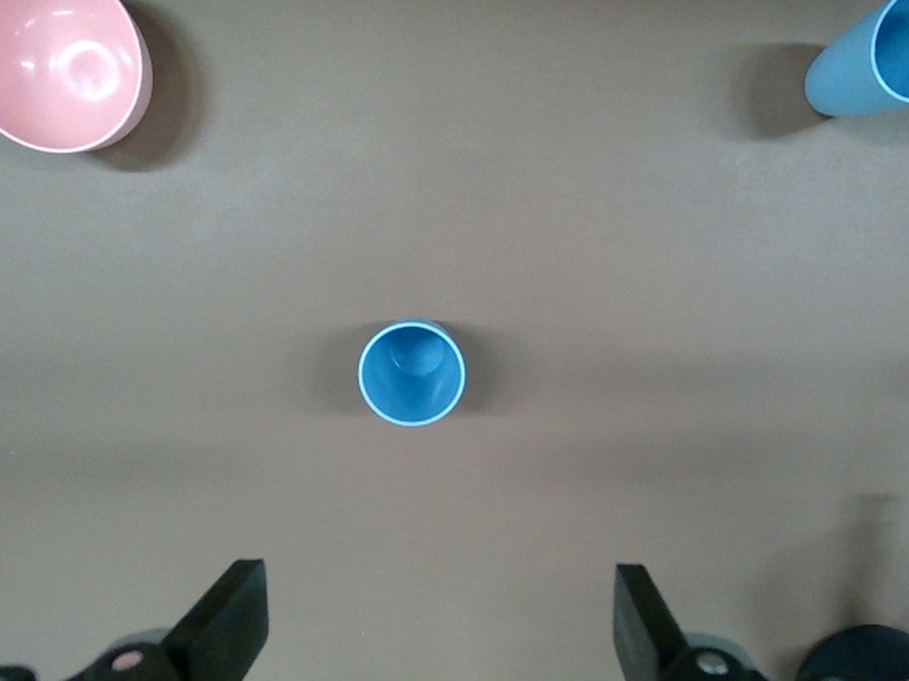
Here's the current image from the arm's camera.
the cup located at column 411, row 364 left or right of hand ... Left
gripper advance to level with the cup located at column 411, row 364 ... 15 in
